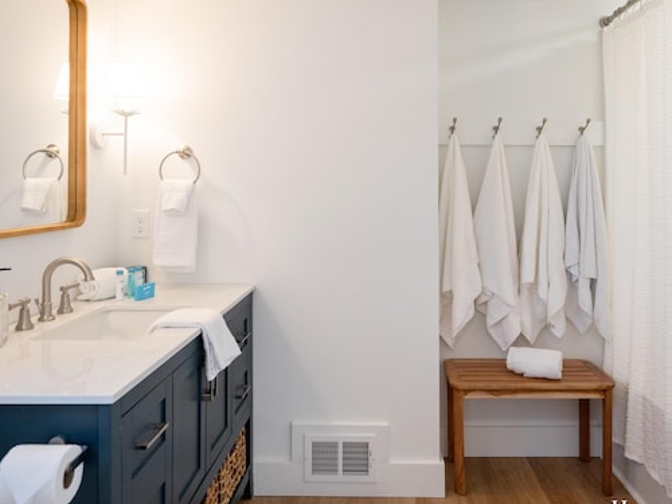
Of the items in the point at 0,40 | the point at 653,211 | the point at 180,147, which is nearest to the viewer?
the point at 0,40

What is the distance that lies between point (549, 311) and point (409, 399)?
799 millimetres

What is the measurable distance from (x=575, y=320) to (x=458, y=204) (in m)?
0.81

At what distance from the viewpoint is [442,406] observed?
3.13 meters

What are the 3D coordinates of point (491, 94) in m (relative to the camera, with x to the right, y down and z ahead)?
(0.76, -0.77, 3.04)

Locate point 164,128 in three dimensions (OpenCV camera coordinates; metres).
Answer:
(-0.74, -0.54, 2.77)

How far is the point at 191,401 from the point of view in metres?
1.85

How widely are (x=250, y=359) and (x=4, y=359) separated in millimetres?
1231

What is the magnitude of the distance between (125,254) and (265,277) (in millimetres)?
634

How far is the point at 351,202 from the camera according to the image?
272cm

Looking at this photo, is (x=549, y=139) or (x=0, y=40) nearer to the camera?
(x=0, y=40)

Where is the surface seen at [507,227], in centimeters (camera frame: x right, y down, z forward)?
(80, -11, 291)

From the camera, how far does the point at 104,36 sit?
263cm

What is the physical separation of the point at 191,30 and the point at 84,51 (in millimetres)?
510

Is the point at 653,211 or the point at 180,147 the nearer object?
the point at 653,211

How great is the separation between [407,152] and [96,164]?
4.21ft

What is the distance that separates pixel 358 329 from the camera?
2.74m

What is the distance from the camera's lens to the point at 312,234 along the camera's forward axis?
9.00 feet

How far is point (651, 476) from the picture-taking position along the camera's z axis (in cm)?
246

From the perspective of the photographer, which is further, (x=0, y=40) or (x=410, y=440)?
(x=410, y=440)

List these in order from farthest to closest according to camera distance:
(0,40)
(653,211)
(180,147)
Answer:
1. (180,147)
2. (653,211)
3. (0,40)

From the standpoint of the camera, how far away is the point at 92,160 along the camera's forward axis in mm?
2536

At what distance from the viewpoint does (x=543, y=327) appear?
120 inches
